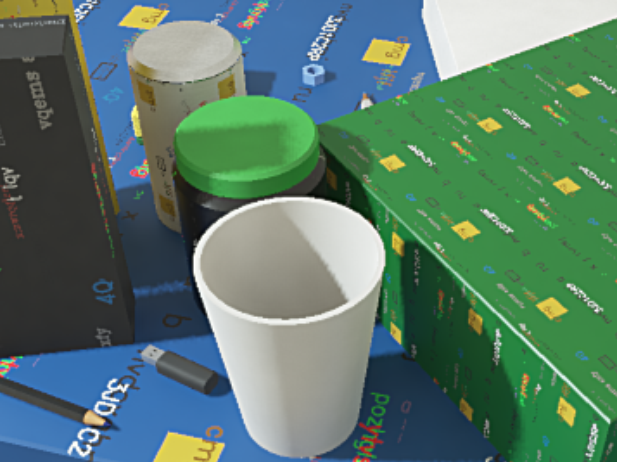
What's the distance to the pencil at pixel (31, 395) from the camera position? Answer in a sentence.

I'd say 0.546 m.

How far off is the pencil at pixel (31, 395) from the spot at pixel (45, 158)? Tell me briefly.

approx 0.135 m

I need to know: is the spot at pixel (322, 362) nearer the camera than the plug at pixel (182, 369) is?

yes

How far does the camera sit from the spot at pixel (320, 431)? Answer in a sentence.

It's roughly 0.499 m from the lens.

whats closer to the camera the spot at pixel (426, 16) or the spot at pixel (45, 158)
Tell me briefly.

The spot at pixel (45, 158), it seems.

Would the spot at pixel (443, 83) be more than 0.4 m from the camera in this shot?

yes

The spot at pixel (375, 357) is how far from the camera? Answer in a sentence.

I'd estimate 0.566 m.

